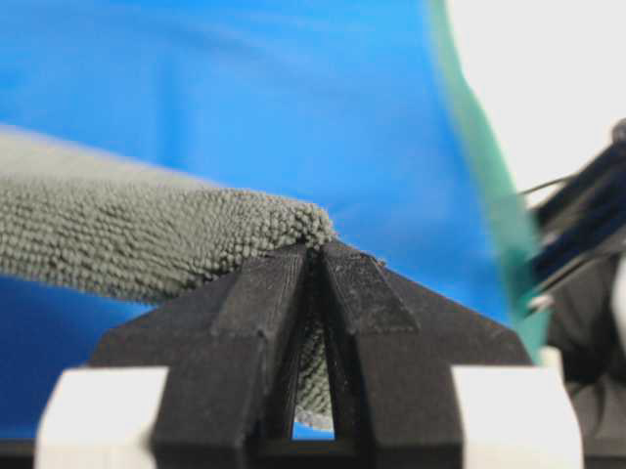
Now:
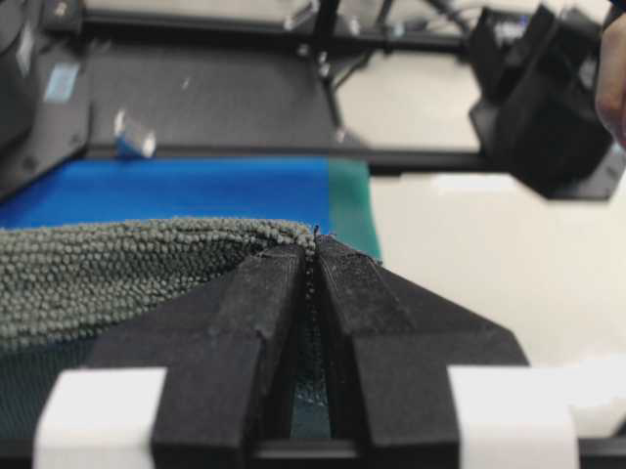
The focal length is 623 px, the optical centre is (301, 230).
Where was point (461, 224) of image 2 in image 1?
[541, 18]
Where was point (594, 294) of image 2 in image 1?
out of view
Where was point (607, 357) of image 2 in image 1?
out of view
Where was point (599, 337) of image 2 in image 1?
out of view
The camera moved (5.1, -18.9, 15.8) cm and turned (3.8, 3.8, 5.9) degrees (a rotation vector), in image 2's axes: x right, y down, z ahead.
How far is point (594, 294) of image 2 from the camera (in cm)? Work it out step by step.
In image 1: out of view, so can't triangulate
Depth by eye ≈ 48.0 cm
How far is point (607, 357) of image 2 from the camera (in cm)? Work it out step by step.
In image 1: out of view, so can't triangulate
Depth by eye ≈ 44.6 cm
